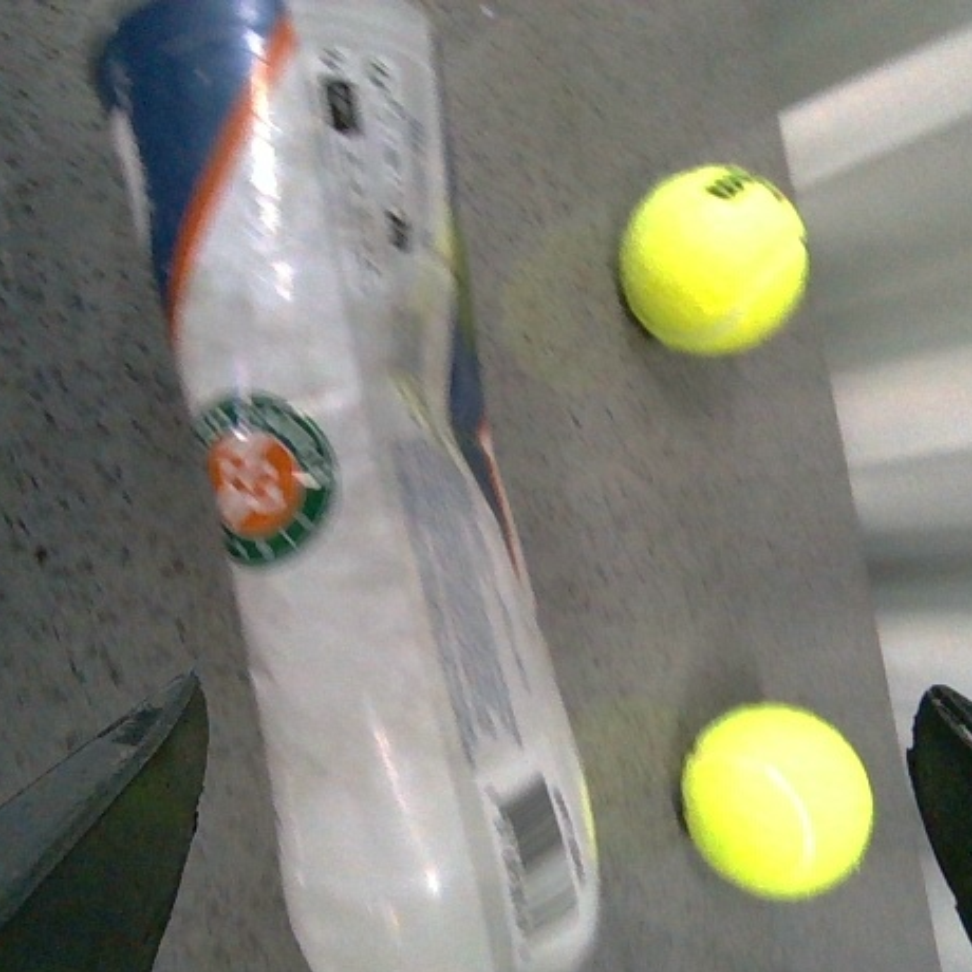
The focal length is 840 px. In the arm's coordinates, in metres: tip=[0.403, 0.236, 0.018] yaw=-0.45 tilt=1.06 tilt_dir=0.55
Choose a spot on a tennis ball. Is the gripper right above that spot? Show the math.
Tennis ball: at (715, 241)
Going straight down, the gripper lands at: (128, 729)
Gap right in the picture ≈ 0.149 m
Gap up in the picture ≈ 0.167 m
Picture right, in the arm's axes = (cos(yaw), sin(yaw)) = (cos(-0.45), sin(-0.45)) = (0.900, -0.435)
Picture up, in the arm's axes = (-sin(yaw), cos(yaw)) = (0.435, 0.900)
Move = gap right * picture right + gap up * picture up = 0.149 * (0.900, -0.435) + 0.167 * (0.435, 0.900) = (0.207, 0.085) m
Target = tip + move = (0.403, 0.236) + (0.207, 0.085) = (0.610, 0.321) m
Length of the move = sqrt(0.207^2 + 0.085^2) = 0.224 m
Lined up (within 0.02 m)? 0.224 >= 0.02, so no
